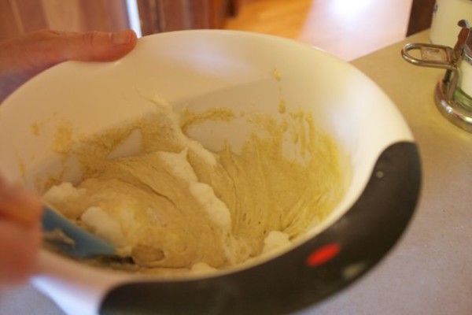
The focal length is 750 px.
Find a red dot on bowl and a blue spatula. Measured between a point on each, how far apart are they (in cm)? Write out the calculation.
Red dot on bowl: at (323, 254), depth ≈ 44.1 cm
Blue spatula: at (74, 237), depth ≈ 50.9 cm
Offset across the image ≈ 16.1 cm
Depth offset = 50.9 − 44.1 = 6.8 cm
Straight-line distance = √(offset across the image² + depth offset²) = √(16.1² + 6.8²) = 17.5 cm
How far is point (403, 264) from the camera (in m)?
0.57
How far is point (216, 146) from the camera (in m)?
0.67
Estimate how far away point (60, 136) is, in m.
0.59
